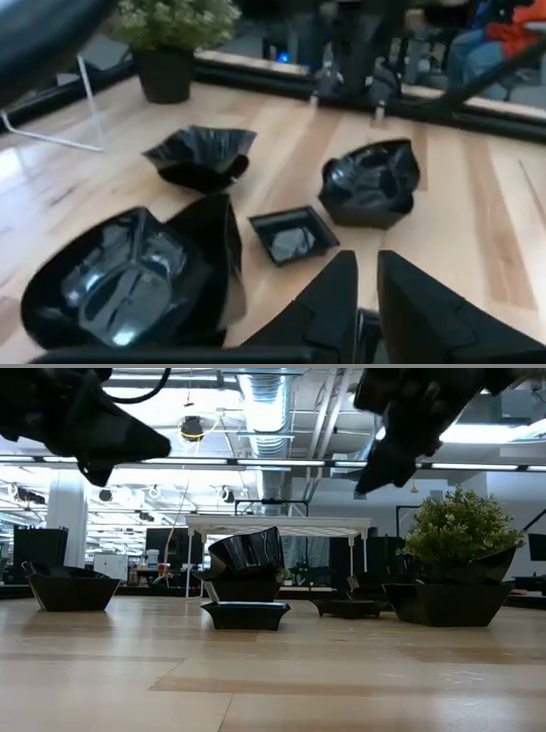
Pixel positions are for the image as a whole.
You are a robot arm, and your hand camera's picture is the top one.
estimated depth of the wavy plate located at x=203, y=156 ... 399 mm
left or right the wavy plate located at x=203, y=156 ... left
